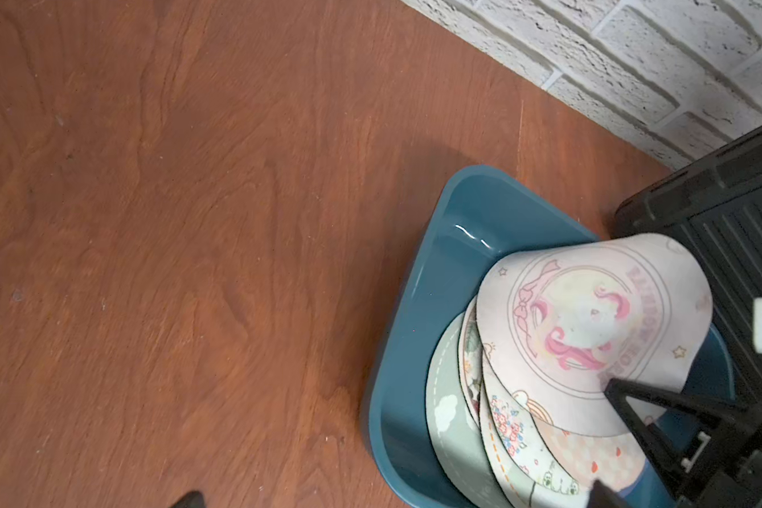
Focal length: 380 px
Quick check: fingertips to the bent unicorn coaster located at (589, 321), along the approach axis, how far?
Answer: 20.3 cm.
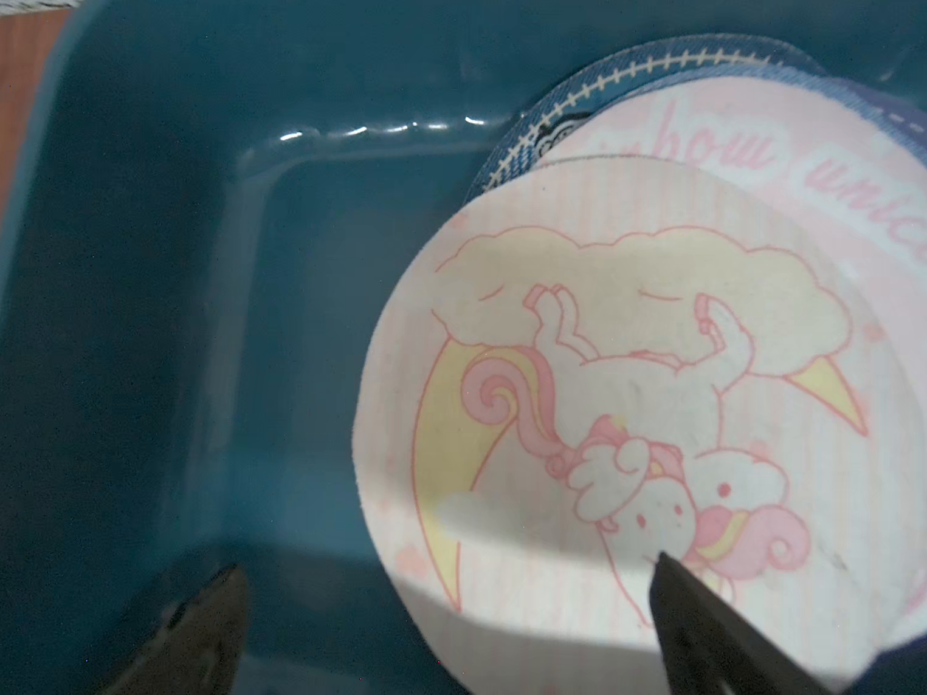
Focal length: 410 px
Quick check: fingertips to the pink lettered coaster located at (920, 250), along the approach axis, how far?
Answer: 6.0 cm.
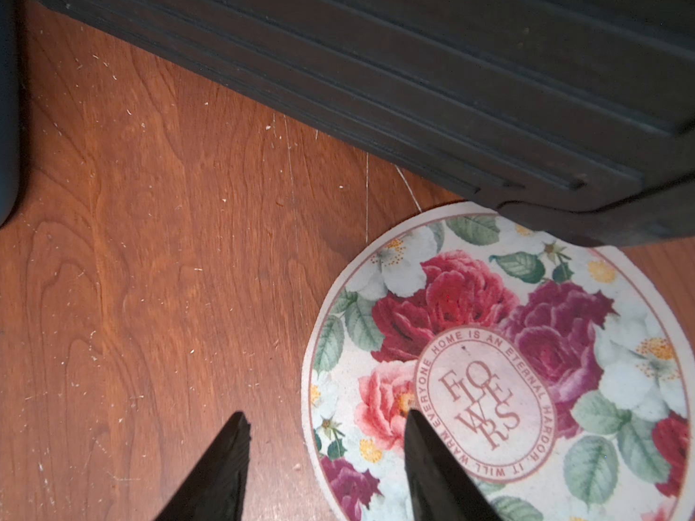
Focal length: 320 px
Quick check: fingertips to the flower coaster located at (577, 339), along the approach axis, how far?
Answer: 5.5 cm.
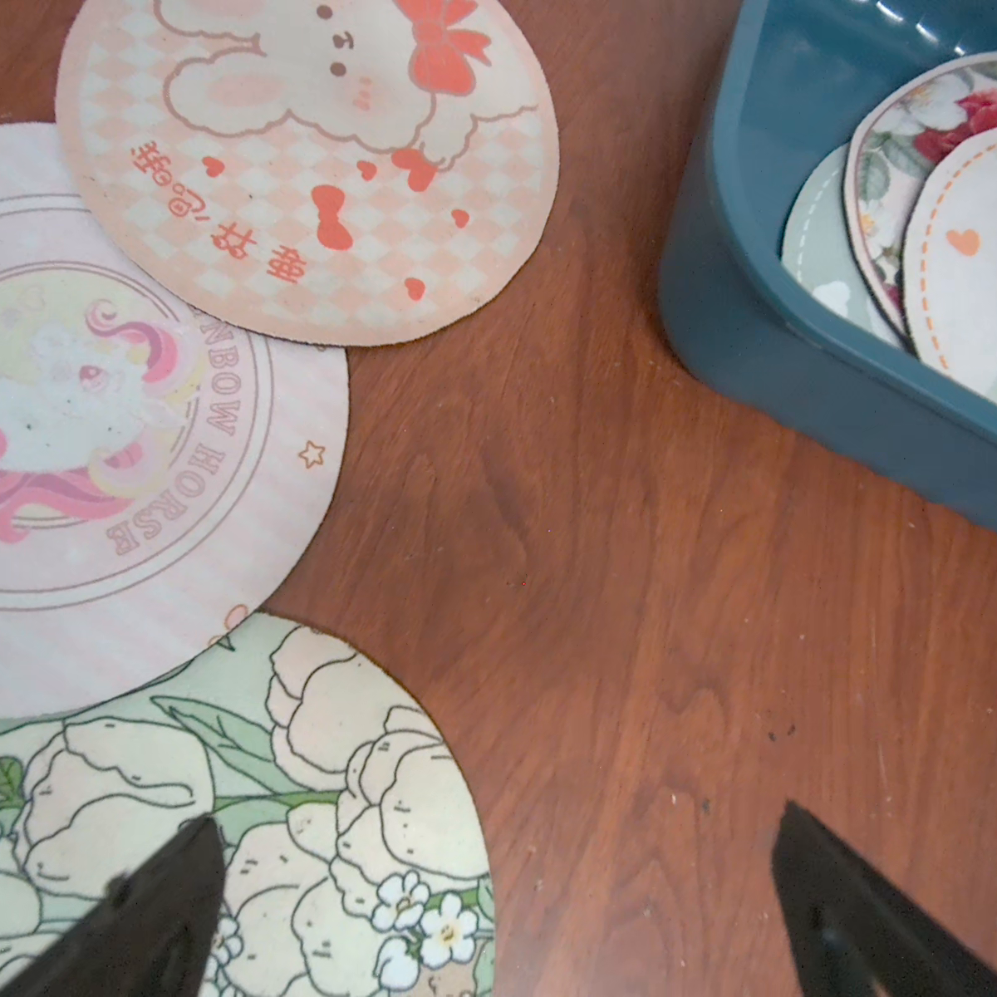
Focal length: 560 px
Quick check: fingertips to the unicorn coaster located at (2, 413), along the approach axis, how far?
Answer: 10.0 cm.
